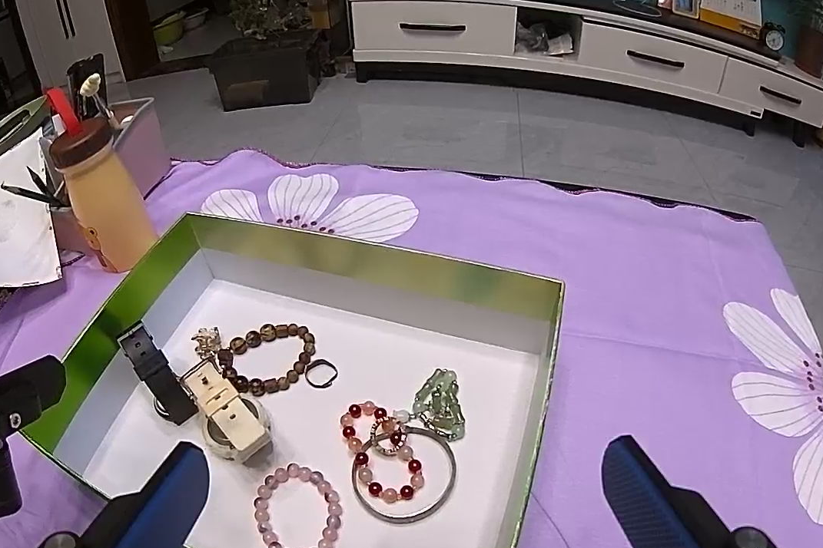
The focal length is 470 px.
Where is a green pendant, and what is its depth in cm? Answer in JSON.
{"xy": [434, 407], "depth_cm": 28.7}
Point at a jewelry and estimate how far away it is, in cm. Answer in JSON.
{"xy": [293, 473], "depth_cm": 26.3}
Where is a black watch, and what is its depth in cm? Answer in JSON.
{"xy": [174, 400], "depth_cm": 27.1}
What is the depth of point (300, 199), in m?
0.45
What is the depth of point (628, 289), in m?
0.36
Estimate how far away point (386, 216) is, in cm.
43.2
